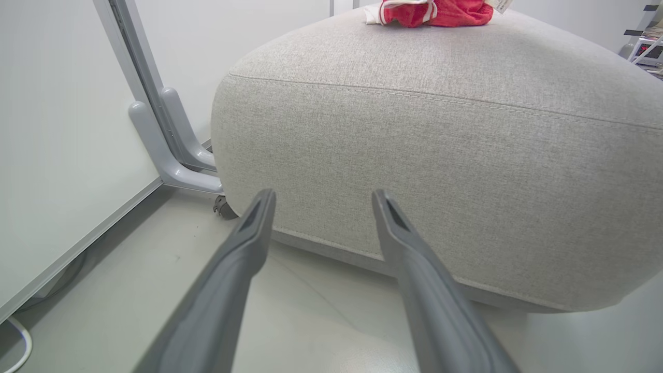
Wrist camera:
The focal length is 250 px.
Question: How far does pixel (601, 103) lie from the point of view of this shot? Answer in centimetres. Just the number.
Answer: 20.2

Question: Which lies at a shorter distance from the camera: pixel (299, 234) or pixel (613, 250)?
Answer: pixel (613, 250)

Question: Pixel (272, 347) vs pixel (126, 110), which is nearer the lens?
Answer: pixel (272, 347)

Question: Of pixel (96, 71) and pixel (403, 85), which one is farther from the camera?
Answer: pixel (96, 71)

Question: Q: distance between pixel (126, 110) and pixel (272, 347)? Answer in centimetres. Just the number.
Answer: 48.2

